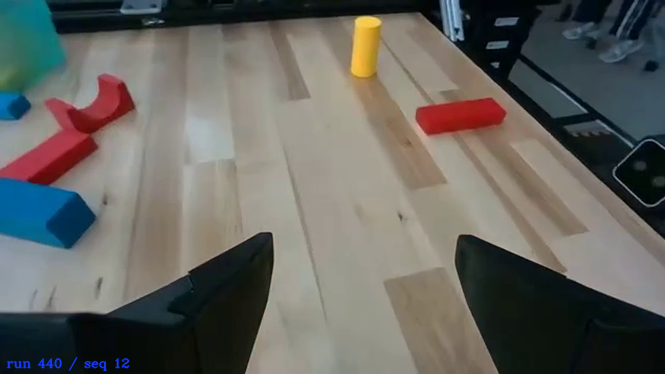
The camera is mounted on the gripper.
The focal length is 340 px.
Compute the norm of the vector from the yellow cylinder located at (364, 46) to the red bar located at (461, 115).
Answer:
13.3 centimeters
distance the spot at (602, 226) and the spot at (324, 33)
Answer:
40.8 centimeters
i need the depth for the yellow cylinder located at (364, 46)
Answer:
38.2 centimeters
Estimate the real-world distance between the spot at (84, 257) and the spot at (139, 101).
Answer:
19.1 centimeters
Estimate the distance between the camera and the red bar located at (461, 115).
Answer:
34.6 centimeters
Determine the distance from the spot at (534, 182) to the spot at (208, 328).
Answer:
31.4 centimeters
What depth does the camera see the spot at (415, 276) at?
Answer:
23.4 centimeters
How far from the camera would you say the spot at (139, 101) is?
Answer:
35.9 centimeters
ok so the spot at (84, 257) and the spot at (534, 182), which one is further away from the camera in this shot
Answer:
The spot at (534, 182)
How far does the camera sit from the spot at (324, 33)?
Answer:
49.0 centimeters
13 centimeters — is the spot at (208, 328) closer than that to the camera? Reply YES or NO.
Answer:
YES
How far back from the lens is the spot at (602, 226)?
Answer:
26.9 centimeters
